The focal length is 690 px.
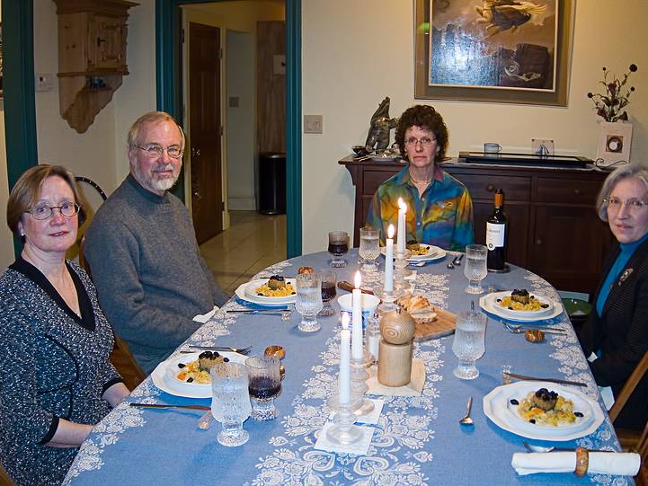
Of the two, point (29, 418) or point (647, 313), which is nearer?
point (29, 418)

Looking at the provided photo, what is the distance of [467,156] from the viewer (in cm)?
408

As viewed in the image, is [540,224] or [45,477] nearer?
[45,477]

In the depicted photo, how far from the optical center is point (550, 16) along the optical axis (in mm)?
4092

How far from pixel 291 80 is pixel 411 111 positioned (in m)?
1.56

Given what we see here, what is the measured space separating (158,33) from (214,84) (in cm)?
154

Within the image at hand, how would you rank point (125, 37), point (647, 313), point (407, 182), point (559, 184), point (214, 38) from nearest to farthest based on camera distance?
point (647, 313)
point (407, 182)
point (559, 184)
point (125, 37)
point (214, 38)

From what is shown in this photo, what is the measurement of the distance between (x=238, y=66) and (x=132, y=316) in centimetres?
594

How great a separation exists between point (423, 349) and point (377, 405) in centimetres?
37

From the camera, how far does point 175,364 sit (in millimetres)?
1665

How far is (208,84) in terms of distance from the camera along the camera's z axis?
619 cm

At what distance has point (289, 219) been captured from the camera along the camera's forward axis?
4689 mm

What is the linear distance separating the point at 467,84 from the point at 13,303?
3.30 meters

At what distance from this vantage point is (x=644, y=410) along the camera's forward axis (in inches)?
79.3

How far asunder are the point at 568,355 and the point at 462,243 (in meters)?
1.28

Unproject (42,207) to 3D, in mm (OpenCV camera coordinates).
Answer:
(-736, -92, 1813)

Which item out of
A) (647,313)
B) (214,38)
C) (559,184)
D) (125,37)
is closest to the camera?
(647,313)

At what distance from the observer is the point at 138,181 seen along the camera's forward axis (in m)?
2.51

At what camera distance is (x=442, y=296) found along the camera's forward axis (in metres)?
2.27

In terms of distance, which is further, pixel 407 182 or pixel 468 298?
pixel 407 182

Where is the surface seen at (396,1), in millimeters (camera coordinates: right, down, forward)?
(454, -1507, 4273)

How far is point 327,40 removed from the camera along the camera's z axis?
14.6ft

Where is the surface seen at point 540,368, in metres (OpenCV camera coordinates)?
(0.54, 0.31, 1.71)
